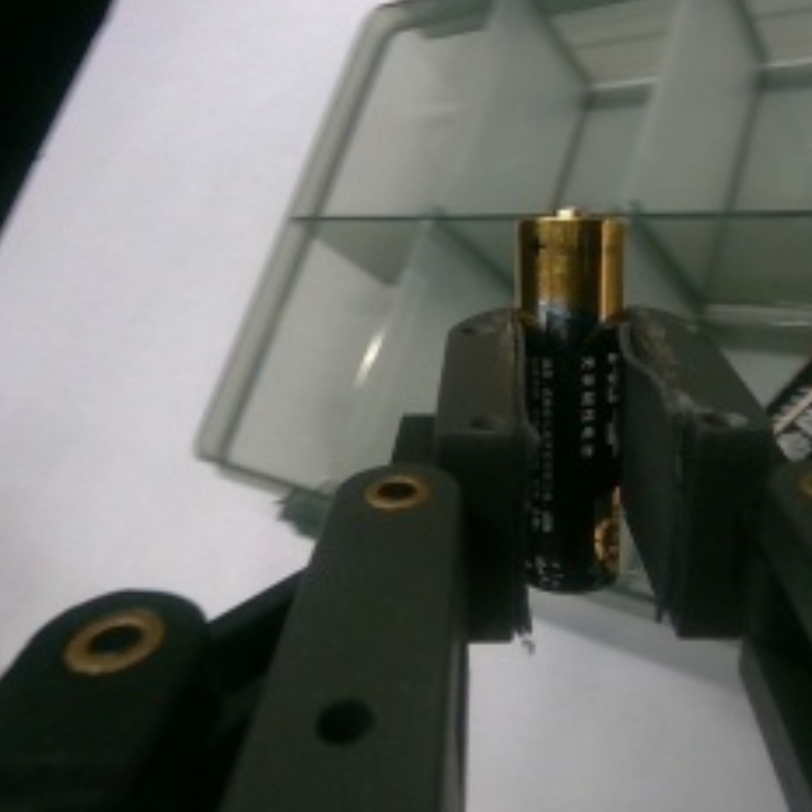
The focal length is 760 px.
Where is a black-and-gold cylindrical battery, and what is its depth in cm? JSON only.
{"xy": [568, 281], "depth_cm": 9.1}
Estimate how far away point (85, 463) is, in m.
0.289
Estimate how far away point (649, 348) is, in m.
0.091
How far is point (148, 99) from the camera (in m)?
0.375
